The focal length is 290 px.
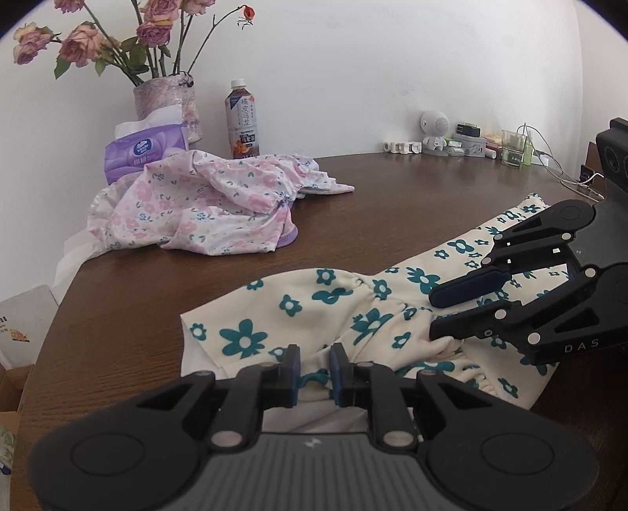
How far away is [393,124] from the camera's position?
0.712m

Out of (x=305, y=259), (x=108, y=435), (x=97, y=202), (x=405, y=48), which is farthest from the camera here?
(x=405, y=48)

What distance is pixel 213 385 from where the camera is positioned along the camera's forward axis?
88 mm

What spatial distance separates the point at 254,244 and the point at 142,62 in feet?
1.494

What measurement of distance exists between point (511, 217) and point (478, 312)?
0.267 m

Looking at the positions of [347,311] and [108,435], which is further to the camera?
[347,311]

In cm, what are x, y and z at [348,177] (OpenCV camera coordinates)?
(6.6, -19.9, 52.0)

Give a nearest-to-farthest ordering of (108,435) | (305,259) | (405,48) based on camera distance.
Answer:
(108,435), (305,259), (405,48)

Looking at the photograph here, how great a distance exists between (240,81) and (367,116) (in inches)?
13.79

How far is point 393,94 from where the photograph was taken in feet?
2.171

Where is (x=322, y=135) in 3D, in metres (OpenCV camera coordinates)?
(0.023, -0.375, 0.670)

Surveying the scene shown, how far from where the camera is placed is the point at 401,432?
2.40 inches

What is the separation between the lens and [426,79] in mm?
659

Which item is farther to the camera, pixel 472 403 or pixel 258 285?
pixel 258 285

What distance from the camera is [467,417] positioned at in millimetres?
63

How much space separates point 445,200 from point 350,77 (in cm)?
45.3

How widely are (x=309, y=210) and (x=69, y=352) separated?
33.4 cm

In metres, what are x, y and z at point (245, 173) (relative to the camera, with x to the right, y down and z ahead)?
(-0.083, -0.133, 0.329)

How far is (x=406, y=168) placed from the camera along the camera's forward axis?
1.904ft

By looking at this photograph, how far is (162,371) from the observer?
0.177 m

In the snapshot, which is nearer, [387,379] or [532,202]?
[387,379]

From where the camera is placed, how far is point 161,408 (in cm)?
7.4

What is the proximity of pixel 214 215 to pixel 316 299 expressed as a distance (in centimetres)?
18.1
